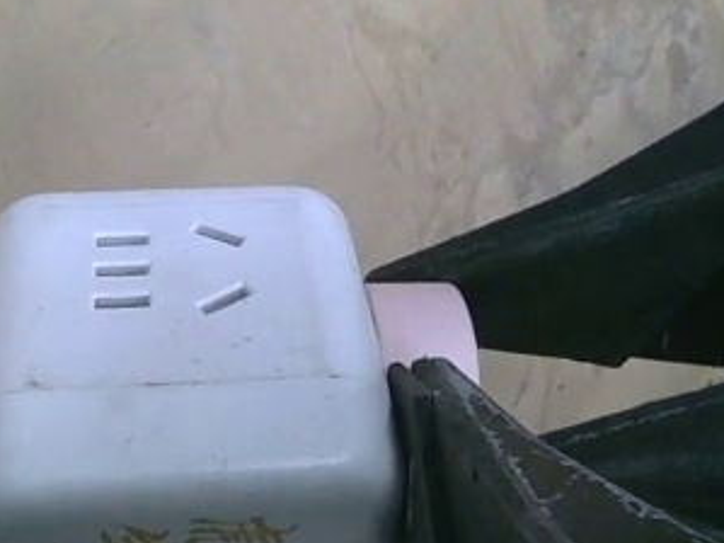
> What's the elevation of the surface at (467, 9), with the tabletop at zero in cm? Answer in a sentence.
It's 0.0 centimetres up.
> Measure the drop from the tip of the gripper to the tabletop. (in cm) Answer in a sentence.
The drop is 13.4 centimetres.
